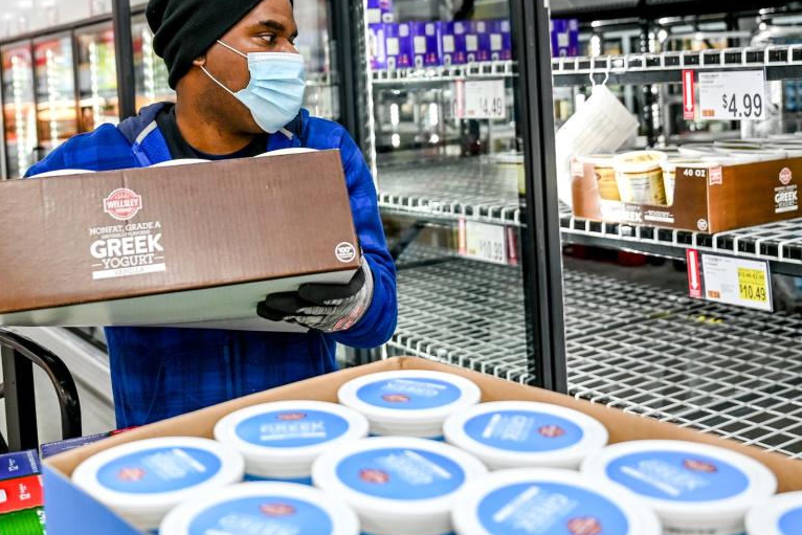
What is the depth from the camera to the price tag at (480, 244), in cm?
360.2
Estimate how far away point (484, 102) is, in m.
3.54
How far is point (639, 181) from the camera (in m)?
2.89
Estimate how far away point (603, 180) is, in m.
3.04
